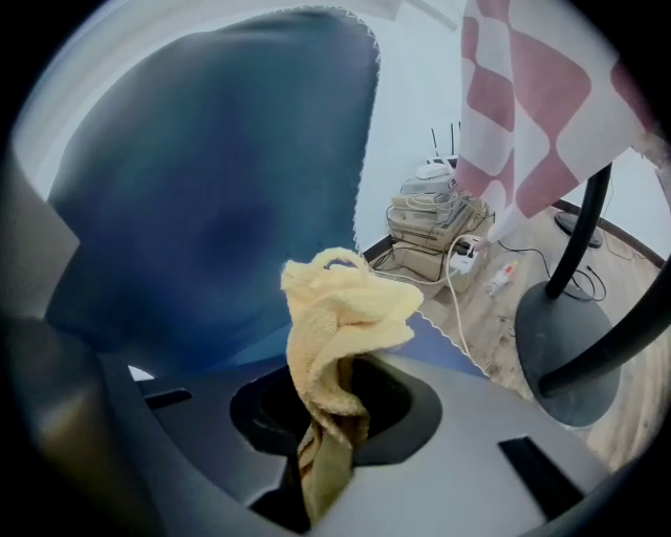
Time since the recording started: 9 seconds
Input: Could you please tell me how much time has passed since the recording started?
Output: 9 seconds
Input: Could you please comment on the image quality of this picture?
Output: The picture is reasonably bright but a little soft, with wide-angle distortion and dark, rounded corners.
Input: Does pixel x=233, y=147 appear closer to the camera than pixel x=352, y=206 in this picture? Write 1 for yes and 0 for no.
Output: 1
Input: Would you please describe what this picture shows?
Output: A wide-angle view from a gripper shows a crumpled yellow cloth in front of a large blue surface, with cables, stacked items and a black stand on a wood-look floor in the background.
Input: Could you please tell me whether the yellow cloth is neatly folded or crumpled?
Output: It is crumpled.
